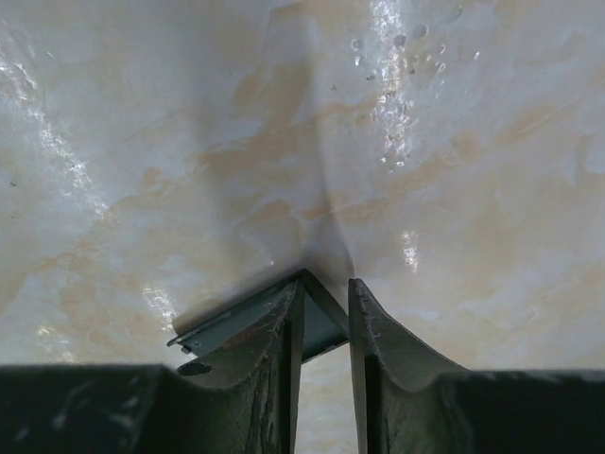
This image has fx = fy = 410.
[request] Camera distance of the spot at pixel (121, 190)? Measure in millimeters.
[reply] 125
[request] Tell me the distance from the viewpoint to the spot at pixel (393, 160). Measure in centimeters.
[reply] 12.4
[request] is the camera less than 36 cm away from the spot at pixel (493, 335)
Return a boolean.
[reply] true
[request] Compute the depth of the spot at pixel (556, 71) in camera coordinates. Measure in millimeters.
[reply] 110
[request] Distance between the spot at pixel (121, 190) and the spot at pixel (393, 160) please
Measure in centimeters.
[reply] 8.2
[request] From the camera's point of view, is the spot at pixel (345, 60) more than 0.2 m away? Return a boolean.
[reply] false
